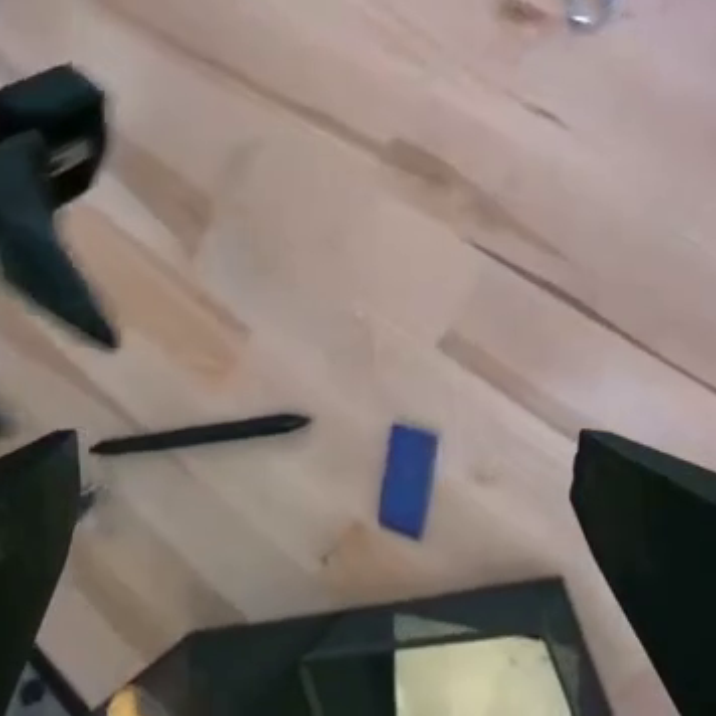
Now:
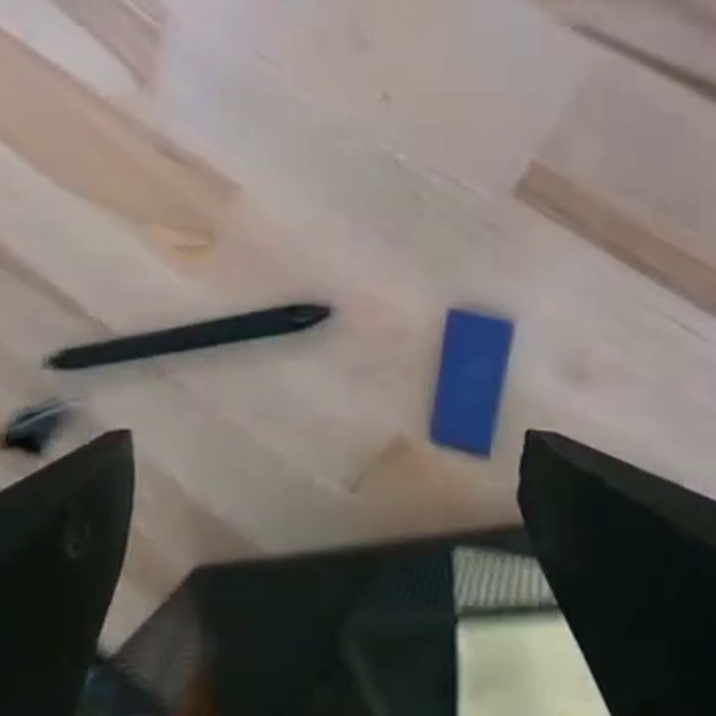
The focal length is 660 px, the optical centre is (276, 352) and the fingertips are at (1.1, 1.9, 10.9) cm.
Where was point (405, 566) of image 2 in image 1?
[357, 618]
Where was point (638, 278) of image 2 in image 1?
[521, 410]
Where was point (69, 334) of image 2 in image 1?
[110, 429]
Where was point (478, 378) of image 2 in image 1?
[413, 477]
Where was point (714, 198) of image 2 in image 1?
[563, 360]
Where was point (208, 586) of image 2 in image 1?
[192, 643]
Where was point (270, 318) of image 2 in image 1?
[264, 423]
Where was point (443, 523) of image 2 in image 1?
[388, 594]
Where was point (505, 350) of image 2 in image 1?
[432, 457]
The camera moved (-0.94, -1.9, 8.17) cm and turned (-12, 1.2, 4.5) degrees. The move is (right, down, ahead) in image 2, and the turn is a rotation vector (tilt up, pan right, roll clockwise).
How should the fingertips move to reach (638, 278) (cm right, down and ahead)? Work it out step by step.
Match in image 1: (521, 410)
Lens distortion: small
Without the rotation = (521, 410) rotated by (12, -1.2, -4.5) degrees = (505, 253)
Disparity in x = 505 - 638 = -133 px
Pixels from centre = 505 - 276 = 229 px
Depth = (focal length * move right - pixels from centre * move ahead) / disparity = (660 * (-0.94) - 229 * 8.17) / (-133) = (-620.4 - 1870.93) / (-133) = -2491.33 / (-133) = 18.7 cm
Right of the camera = (x - centre x) * depth / focal length = (638 - 276) * 18.7 / 660 = 10.3 cm
Down from the camera = (y - centre y) * depth / focal length = (278 - 352) * 18.7 / 660 = -2.1 cm
From the fingertips = (right, down, depth) - fingertips = (10.3, -2.1, 18.7) - (1.1, 1.9, 10.9) = (9.2, -4.0, 7.8) cm
Between the fingers? no
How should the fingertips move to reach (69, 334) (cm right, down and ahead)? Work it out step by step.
Match in image 1: (110, 429)
Lens distortion: small
Without the rotation = (110, 429) rotated by (12, -1.2, -4.5) degrees = (97, 304)
Disparity in y = 304 - 334 = -30 px
Pixels from centre = 304 - 352 = -48 px
Depth = (focal length * move down - pixels from centre * move ahead) / disparity = (660 * (-1.9) - (-48) * 8.17) / (-30) = (-1254 - (-392.16)) / (-30) = -861.84 / (-30) = 28.7 cm
Right of the camera = (x - centre x) * depth / focal length = (69 - 276) * 28.7 / 660 = -9.0 cm
Down from the camera = (y - centre y) * depth / focal length = (334 - 352) * 28.7 / 660 = -0.8 cm
From the fingertips = (right, down, depth) - fingertips = (-9.0, -0.8, 28.7) - (1.1, 1.9, 10.9) = (-10.1, -2.7, 17.8) cm
Between the fingers? no
